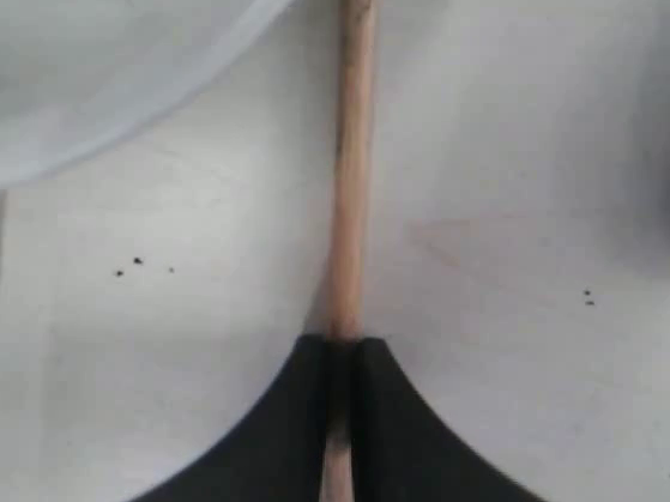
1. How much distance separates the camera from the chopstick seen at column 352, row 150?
Looks like 111 millimetres.
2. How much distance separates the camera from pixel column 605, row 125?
Looks like 110 millimetres.
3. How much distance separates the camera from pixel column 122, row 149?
Looks like 114 millimetres.
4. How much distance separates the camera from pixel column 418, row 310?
Looks like 120 millimetres.
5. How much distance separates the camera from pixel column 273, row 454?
Looks like 74 millimetres.
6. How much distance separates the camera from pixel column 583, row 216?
Looks like 114 millimetres.
